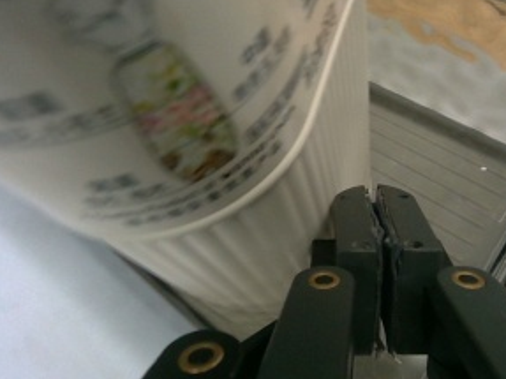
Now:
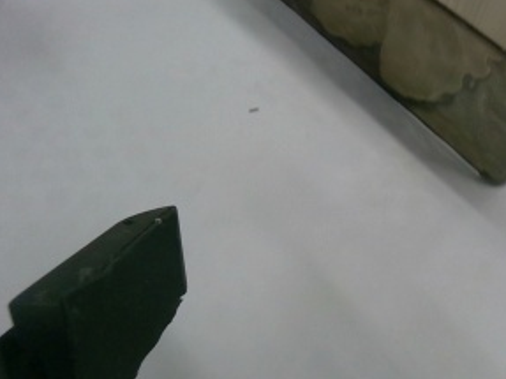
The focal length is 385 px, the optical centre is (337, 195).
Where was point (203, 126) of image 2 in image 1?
out of view
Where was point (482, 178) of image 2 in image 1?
out of view
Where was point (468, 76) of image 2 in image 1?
hidden
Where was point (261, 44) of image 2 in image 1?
[40, 263]
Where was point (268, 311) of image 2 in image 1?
out of view
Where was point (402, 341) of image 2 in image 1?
out of view
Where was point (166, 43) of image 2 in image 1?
out of view
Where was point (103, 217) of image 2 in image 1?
out of view
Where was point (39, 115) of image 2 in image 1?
out of view
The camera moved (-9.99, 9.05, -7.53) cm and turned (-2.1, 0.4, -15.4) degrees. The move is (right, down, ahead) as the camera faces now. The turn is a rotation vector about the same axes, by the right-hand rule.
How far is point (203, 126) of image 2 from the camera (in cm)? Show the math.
Match in image 1: out of view, so can't triangulate
Estimated depth ≈ 23.1 cm
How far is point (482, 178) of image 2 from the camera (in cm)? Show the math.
Match in image 1: out of view, so can't triangulate
Estimated depth ≈ 22.3 cm
